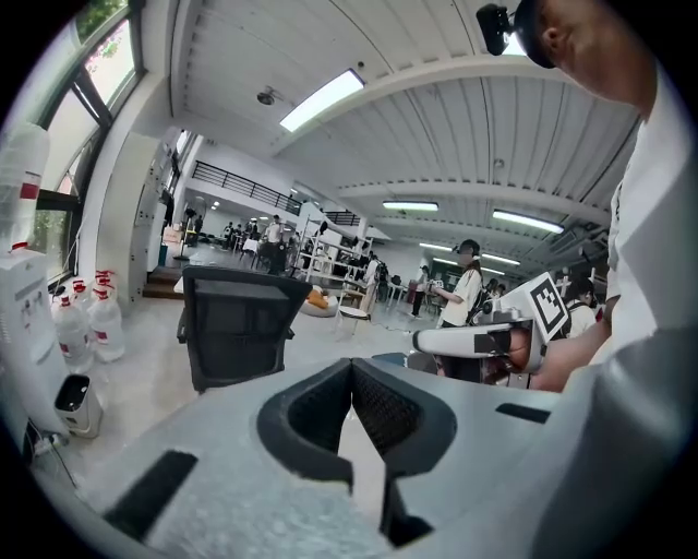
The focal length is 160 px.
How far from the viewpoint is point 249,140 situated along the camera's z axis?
2230 mm

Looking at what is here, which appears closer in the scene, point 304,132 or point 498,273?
point 304,132

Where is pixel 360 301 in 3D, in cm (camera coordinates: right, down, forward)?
(29.8, 53.6, 386.2)

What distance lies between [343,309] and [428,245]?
380.0 cm

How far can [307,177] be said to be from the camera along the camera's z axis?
3.46m

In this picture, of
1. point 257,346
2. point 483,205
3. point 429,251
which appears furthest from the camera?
point 429,251

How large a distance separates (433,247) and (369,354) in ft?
13.29

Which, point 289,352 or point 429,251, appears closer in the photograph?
point 289,352

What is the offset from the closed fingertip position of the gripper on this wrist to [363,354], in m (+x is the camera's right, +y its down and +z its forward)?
(0.205, 0.954, 1.981)

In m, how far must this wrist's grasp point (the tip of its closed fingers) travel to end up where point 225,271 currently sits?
0.52

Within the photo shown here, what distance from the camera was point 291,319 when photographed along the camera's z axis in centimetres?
76.7

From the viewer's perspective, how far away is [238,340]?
2.067ft

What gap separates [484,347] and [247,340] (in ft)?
2.70

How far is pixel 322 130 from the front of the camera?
195.7 centimetres

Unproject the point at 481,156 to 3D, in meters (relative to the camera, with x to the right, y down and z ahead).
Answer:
(1.743, -1.603, 1.491)

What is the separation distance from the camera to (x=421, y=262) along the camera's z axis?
4807mm

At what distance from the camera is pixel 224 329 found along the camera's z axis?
57.6 centimetres

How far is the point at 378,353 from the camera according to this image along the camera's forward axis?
2212mm

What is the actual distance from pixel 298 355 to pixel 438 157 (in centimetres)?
320.9

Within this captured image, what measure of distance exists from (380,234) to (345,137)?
3207 millimetres

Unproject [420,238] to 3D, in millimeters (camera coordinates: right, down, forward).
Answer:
(2407, -1354, 5122)

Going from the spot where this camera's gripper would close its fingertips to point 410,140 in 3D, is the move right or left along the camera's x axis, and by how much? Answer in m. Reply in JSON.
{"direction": "right", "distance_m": 0.839}

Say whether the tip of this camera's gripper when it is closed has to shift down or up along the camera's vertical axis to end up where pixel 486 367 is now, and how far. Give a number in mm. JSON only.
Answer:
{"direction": "down", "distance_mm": 47}

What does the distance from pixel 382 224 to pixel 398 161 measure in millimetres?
2500

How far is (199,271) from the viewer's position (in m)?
0.41

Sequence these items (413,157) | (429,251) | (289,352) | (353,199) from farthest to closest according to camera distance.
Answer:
(429,251) → (353,199) → (413,157) → (289,352)

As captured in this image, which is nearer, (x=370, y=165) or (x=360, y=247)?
(x=370, y=165)
